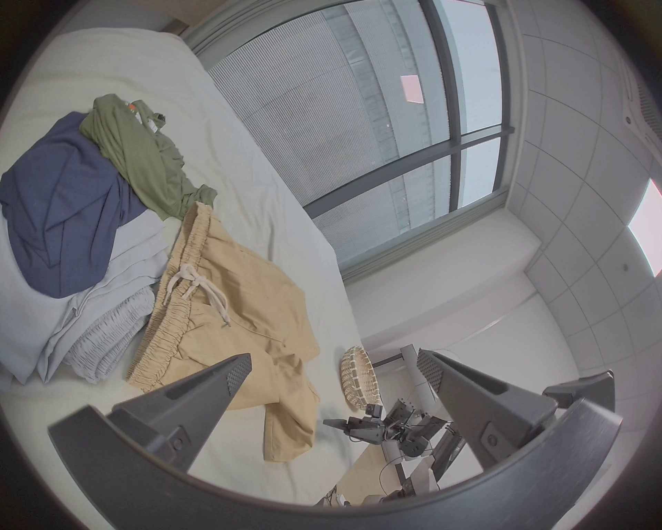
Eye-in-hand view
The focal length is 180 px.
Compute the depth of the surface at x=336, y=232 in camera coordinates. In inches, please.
The surface at x=336, y=232 sits about 74.5 inches away.
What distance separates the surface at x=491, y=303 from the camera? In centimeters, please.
207.3 centimeters from the camera.
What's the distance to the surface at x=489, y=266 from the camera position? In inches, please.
Depth: 68.4 inches.
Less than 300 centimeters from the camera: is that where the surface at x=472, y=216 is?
Yes
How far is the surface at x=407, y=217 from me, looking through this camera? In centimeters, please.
Roughly 197.9 centimeters from the viewpoint.
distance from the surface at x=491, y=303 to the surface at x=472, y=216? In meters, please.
Somewhere around 1.330 meters.
